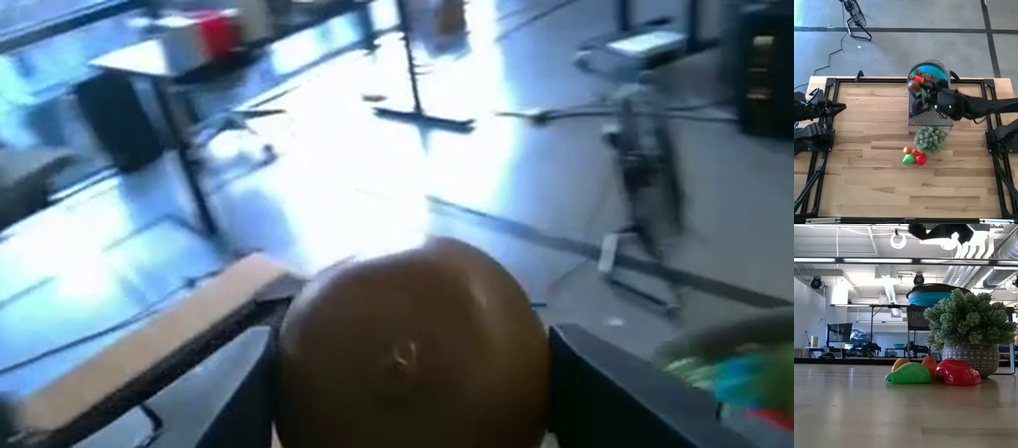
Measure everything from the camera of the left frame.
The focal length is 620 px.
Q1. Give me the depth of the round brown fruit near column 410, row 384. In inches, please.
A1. Approximately 3.4 in.

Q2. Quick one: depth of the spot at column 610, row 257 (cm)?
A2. Looks like 207.6 cm.

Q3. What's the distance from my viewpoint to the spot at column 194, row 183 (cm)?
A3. I'd say 271.0 cm.

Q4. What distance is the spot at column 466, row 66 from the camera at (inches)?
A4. The camera is 164.9 in from the spot at column 466, row 66.

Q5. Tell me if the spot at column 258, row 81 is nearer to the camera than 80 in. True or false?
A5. False.

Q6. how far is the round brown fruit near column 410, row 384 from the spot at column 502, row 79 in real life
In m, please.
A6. Looks like 3.899 m.

